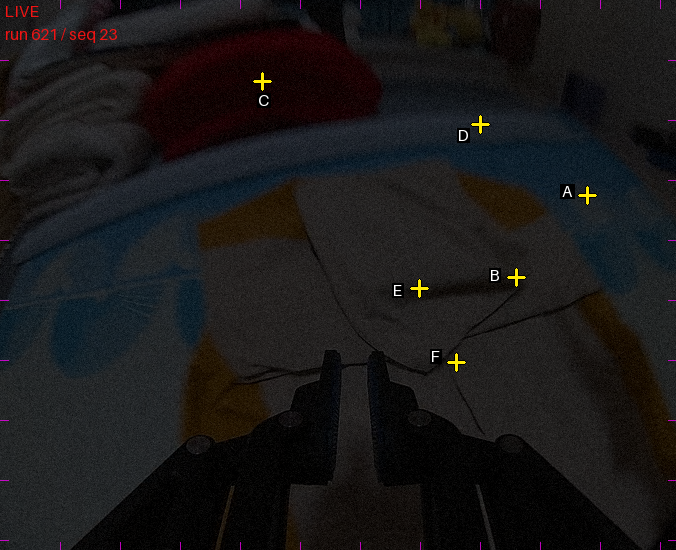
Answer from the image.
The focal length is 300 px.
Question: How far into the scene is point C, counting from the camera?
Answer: 561 millimeters

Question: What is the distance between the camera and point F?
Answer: 317 millimeters

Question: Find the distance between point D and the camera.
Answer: 725 millimeters

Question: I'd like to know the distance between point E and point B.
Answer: 141 millimeters

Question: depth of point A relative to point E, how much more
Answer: 177 millimeters

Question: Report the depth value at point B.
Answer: 359 millimeters

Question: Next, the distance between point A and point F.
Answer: 614 millimeters

